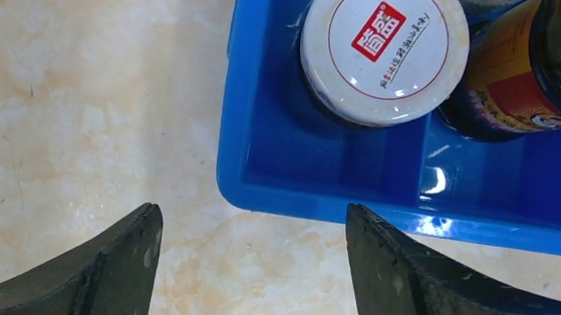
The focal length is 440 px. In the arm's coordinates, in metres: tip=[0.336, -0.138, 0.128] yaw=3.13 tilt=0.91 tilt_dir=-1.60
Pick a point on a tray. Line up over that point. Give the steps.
Tray: at (518, 194)
Spot straight below the gripper: (250, 210)
Error right in the image ≈ 0.160 m
Error up in the image ≈ 0.004 m
Image right, in the arm's axes = (cos(yaw), sin(yaw)) = (cos(3.13), sin(3.13)) = (-1.000, 0.012)
Image up, in the arm's axes = (-sin(yaw), cos(yaw)) = (-0.012, -1.000)
Move = error right × image right + error up × image up = 0.160 × (-1.000, 0.012) + 0.004 × (-0.012, -1.000) = (-0.160, -0.002) m
New position = tip + move = (0.336, -0.138) + (-0.160, -0.002) = (0.176, -0.140) m
Distance to move = √((-0.160)² + (-0.002)²) = 0.160 m
Lined up before the move (within 0.02 m)? 0.160 ≥ 0.02, so no
